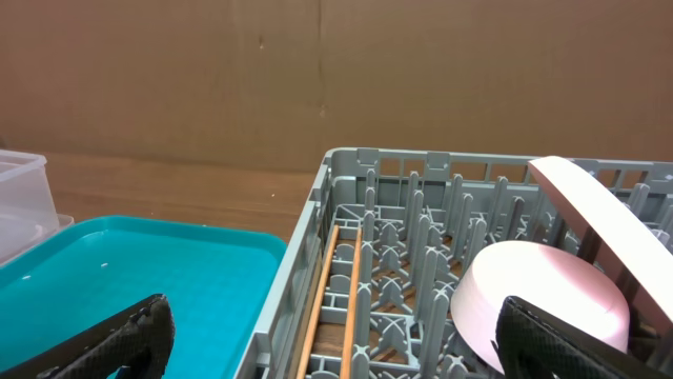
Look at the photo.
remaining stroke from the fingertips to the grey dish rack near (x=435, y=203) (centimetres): 36.1
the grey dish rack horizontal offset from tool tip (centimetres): right by 14.3
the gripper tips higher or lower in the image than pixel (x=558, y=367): higher
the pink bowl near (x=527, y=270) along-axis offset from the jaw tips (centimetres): 13.3
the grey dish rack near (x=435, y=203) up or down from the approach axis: down
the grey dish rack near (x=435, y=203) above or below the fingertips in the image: above
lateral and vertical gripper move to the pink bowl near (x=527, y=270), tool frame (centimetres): right by 14.3 / down by 8.8
